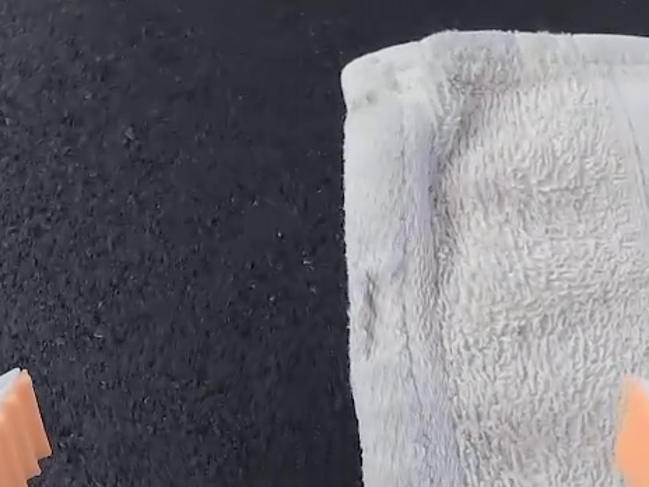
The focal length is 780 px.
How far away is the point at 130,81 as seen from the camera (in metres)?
0.183

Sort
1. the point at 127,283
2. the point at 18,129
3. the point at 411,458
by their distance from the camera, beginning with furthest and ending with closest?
the point at 18,129
the point at 127,283
the point at 411,458

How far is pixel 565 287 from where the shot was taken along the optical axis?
150 mm

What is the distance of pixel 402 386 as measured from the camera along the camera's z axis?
14.4cm

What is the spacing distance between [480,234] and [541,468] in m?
0.049

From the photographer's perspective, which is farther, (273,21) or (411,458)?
(273,21)

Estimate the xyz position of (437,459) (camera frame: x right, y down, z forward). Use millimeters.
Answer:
(21, 40, 138)

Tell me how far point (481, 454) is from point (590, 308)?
1.46 inches

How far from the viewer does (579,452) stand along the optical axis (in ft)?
0.447

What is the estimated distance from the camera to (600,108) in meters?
0.167

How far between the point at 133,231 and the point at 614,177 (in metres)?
0.107

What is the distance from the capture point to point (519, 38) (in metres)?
0.177

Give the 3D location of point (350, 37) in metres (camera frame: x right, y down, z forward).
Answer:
(0.006, -0.050, 0.183)

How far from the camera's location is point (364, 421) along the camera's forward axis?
143 millimetres

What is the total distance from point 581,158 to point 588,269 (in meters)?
0.027

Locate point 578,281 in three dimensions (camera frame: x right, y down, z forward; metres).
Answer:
(0.052, 0.008, 0.150)

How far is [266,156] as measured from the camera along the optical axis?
170 millimetres

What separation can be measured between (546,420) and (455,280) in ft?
0.110

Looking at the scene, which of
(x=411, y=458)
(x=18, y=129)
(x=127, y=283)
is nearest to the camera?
(x=411, y=458)

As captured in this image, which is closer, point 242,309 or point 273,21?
point 242,309

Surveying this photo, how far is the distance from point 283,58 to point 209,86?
0.75 inches

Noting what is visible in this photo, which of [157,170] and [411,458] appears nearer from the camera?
[411,458]

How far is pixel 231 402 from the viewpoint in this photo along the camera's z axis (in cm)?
14.7
